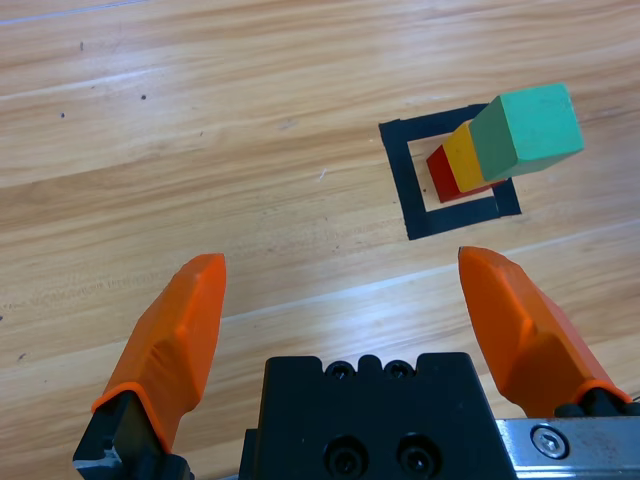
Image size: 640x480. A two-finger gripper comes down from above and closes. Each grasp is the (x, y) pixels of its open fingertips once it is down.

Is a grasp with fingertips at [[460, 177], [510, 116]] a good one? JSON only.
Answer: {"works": false, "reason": "finger_hits_object"}

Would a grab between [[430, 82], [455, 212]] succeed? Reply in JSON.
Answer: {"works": false, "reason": "misses"}

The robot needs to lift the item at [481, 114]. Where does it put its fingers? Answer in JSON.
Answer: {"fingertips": [[508, 78], [529, 207]]}

